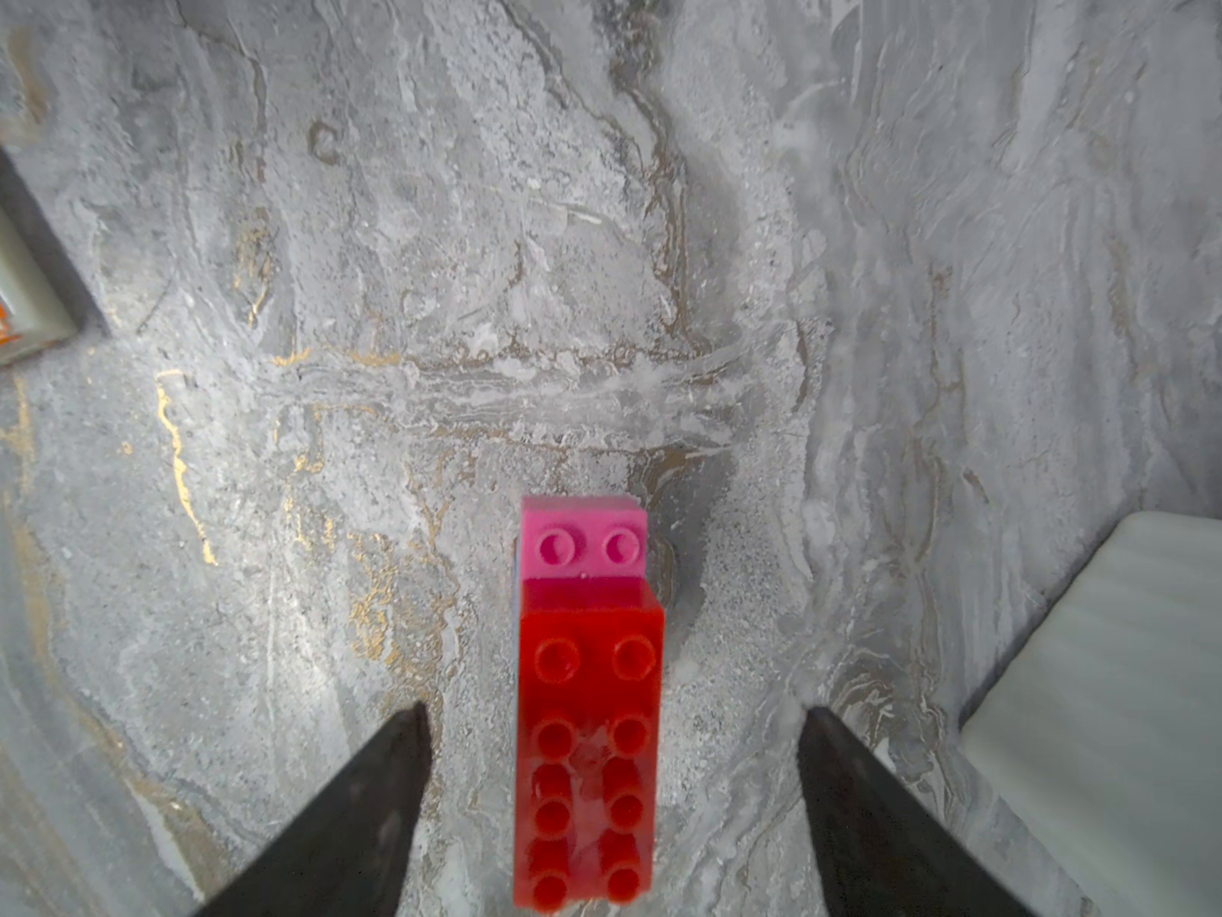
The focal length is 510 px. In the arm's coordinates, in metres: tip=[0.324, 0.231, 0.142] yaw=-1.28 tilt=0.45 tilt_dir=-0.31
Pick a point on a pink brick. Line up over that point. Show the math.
Pink brick: pixel (586, 536)
Where the gripper would land: (604, 700)
Error right in the picture: about 0.000 m
Error up in the picture: about 0.027 m
Picture right, in the arm's axes = (cos(yaw), sin(yaw)) = (cos(-1.28), sin(-1.28)) = (0.287, -0.958)
Picture up, in the arm's axes = (-sin(yaw), cos(yaw)) = (0.958, 0.287)
Move = error right * picture right + error up * picture up = 0.000 * (0.287, -0.958) + 0.027 * (0.958, 0.287) = (0.026, 0.008) m
Target = tip + move = (0.324, 0.231) + (0.026, 0.008) = (0.350, 0.239) m
Distance to move = sqrt(0.026^2 + 0.008^2) = 0.027 m
Lined up to begin with (within 0.02 m)? 0.027 >= 0.02, so no
